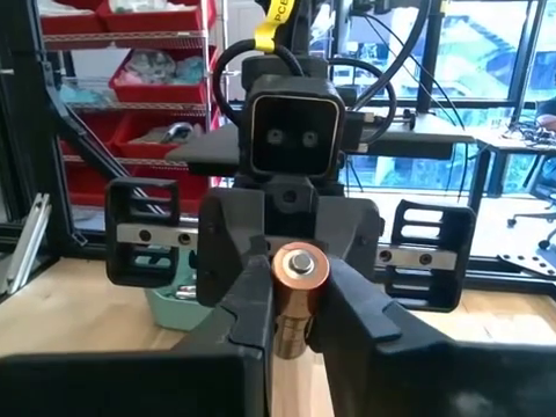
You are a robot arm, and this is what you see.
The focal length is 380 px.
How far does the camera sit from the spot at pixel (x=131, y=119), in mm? 2238 millimetres
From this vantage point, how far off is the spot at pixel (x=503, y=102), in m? 3.184 metres
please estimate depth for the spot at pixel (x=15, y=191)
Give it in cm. 255.1 centimetres
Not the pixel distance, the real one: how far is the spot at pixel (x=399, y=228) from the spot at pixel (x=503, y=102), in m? 3.591 metres
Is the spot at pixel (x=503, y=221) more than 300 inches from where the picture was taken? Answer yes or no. no
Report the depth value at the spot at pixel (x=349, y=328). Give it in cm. 7.1 centimetres
